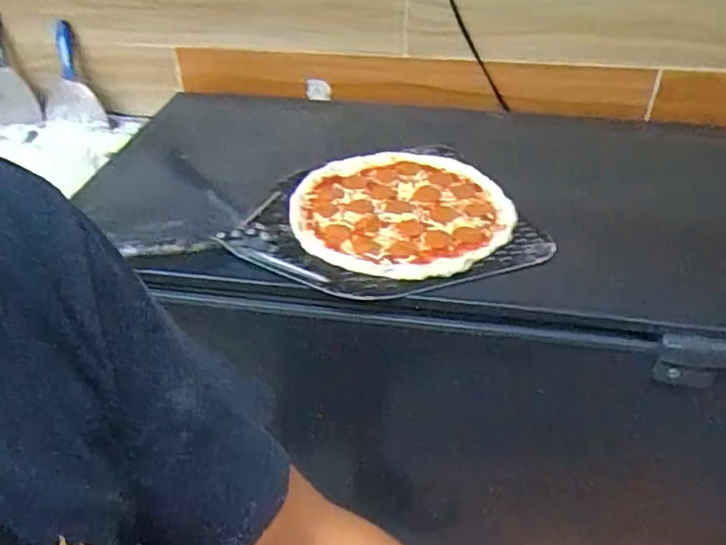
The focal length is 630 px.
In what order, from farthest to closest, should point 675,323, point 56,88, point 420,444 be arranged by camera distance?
point 56,88 > point 420,444 > point 675,323

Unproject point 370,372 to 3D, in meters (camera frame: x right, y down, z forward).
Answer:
(0.011, 0.149, 0.943)

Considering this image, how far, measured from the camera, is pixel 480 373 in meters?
0.91

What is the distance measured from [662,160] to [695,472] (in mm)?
553

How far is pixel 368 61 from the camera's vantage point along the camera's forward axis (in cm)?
127.4

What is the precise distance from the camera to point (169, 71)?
134.2cm

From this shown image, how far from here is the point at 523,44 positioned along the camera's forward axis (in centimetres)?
130.4

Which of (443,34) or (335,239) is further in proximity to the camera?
(443,34)

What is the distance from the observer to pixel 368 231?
0.89 metres

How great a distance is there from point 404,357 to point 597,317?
270mm

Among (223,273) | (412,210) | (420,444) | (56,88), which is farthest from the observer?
(56,88)

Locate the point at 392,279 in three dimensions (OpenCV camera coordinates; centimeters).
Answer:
(3.7, 0.9, 80.9)

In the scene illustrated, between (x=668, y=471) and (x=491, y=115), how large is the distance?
73.5 centimetres

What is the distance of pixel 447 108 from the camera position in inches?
51.11

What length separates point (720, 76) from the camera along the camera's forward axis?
123.7 centimetres

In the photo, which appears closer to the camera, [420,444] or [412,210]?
[412,210]

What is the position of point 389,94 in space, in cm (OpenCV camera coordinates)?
(5.5, -37.2, 132.8)

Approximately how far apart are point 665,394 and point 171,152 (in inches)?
43.05

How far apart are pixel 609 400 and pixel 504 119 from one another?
0.61 meters

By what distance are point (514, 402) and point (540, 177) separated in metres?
0.52

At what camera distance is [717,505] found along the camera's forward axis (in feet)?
3.41

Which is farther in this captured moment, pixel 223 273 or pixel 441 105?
pixel 441 105

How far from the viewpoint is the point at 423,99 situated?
1.30 m
